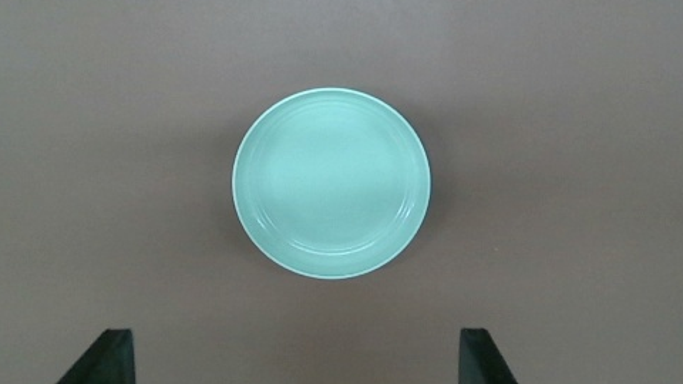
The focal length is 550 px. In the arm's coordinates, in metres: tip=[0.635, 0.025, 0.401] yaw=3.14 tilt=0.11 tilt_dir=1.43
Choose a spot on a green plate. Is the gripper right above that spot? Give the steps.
Green plate: at (329, 185)
Spot straight below the gripper: (328, 117)
Error right in the image: about -0.001 m
Error up in the image: about -0.071 m
Image right, in the arm's axes = (cos(yaw), sin(yaw)) = (cos(3.14), sin(3.14)) = (-1.000, 0.002)
Image up, in the arm's axes = (-sin(yaw), cos(yaw)) = (-0.002, -1.000)
Move = error right * image right + error up * image up = -0.001 * (-1.000, 0.002) + (-0.071) * (-0.002, -1.000) = (0.001, 0.071) m
Goal = tip + move = (0.635, 0.025) + (0.001, 0.071) = (0.636, 0.096) m
Length of the move = sqrt(0.001^2 + 0.071^2) = 0.071 m
Lined up (within 0.02 m)? 0.071 >= 0.02, so no
